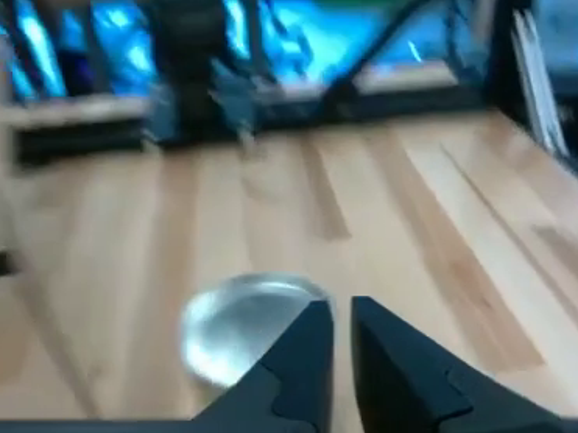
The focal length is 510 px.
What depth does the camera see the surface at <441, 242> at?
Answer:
Roughly 0.408 m.
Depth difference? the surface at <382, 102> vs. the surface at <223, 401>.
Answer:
Roughly 0.543 m.
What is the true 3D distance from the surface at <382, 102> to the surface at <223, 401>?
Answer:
Roughly 0.579 m.
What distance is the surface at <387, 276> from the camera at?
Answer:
Roughly 0.378 m.
